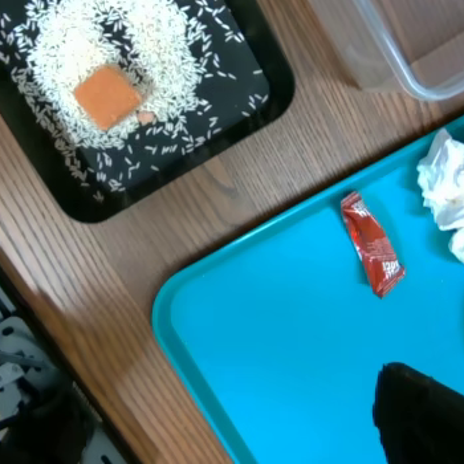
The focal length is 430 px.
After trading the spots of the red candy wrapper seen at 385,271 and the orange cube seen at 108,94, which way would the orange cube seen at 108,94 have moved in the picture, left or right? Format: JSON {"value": "right"}
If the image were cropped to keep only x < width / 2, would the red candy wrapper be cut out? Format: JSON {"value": "yes"}
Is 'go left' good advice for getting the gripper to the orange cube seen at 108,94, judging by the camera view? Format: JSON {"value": "yes"}
